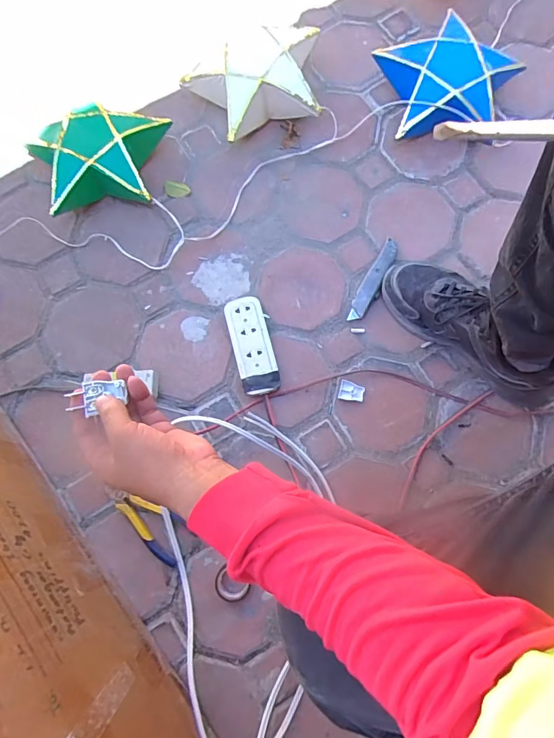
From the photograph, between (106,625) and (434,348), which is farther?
(434,348)

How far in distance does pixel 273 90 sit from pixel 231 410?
0.533 m

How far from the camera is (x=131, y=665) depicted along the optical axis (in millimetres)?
513

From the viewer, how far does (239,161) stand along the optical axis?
77.3 centimetres

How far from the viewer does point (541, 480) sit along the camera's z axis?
34.9 cm

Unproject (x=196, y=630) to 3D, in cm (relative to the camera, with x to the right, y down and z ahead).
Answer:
(-11.3, 36.8, 60.6)

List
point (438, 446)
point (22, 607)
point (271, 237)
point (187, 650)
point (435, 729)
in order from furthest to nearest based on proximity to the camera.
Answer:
point (271, 237) → point (438, 446) → point (187, 650) → point (22, 607) → point (435, 729)

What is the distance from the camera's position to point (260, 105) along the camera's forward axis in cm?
74.5

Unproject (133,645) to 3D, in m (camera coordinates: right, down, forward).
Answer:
(-0.181, 0.349, 0.544)

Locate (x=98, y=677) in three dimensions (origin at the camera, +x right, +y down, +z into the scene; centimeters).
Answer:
(-18.6, 32.2, 44.9)

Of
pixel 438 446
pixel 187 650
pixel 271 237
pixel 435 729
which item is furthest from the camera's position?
pixel 271 237

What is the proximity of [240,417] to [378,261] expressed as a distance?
0.342 metres

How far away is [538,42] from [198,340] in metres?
0.852

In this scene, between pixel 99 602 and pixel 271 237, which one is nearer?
pixel 99 602

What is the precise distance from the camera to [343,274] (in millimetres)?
734

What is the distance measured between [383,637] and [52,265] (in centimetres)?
72.2

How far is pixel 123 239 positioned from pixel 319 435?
1.528 feet

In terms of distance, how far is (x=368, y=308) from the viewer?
2.313ft

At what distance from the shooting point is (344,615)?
0.869 ft

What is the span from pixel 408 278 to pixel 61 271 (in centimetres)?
56.7

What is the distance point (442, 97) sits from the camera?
0.704 metres

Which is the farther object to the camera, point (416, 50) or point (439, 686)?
point (416, 50)

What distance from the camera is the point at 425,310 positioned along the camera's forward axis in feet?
2.158
